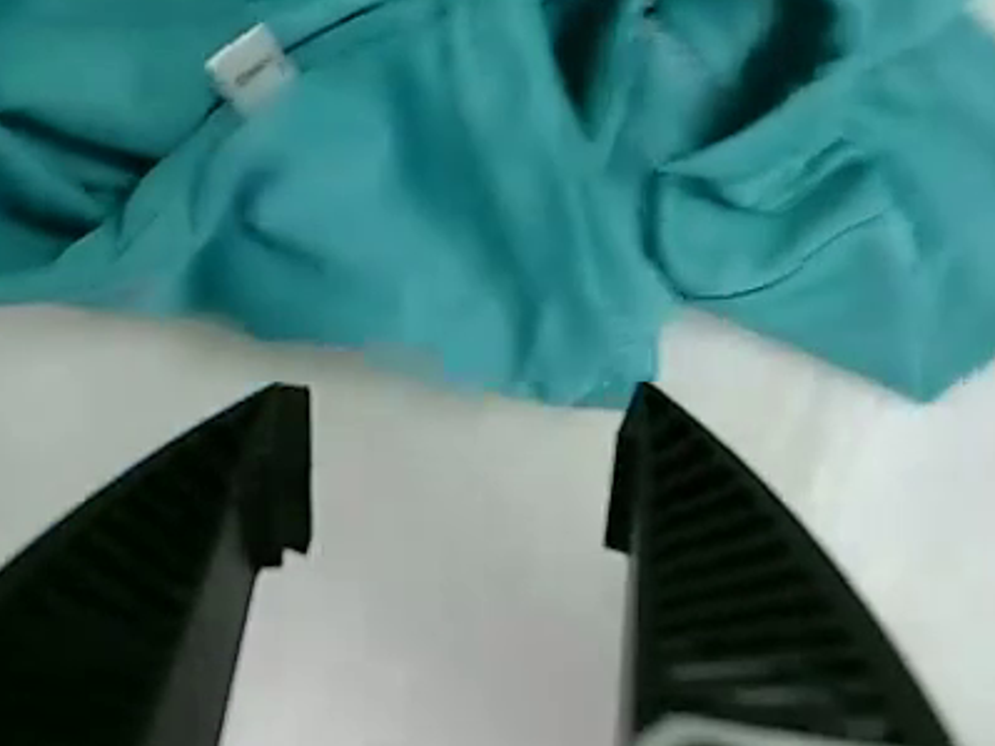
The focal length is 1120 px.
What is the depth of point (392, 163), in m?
0.223
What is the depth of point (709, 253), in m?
0.221
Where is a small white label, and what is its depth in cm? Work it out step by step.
Pixel: (250, 68)
Edges: (221, 90), (281, 50)
Apparent size = sqrt((281 - 221)^2 + (90 - 50)^2) = 72 px
True size ≈ 1.5 cm
Distance = focal length * true size / apparent size = 1120 * 1.5 / 72 = 23.3 cm
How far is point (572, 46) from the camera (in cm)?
21.9
